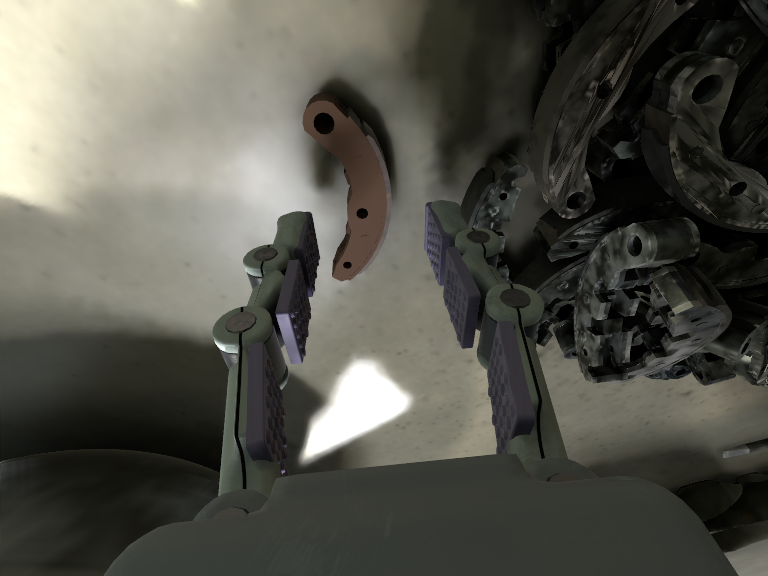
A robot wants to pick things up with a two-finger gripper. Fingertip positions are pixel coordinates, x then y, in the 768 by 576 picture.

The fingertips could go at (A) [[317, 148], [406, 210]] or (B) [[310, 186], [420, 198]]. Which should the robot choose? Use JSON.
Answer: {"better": "B", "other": "finger_hits_object"}

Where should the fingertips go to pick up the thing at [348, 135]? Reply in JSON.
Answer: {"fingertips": [[321, 196], [413, 186]]}

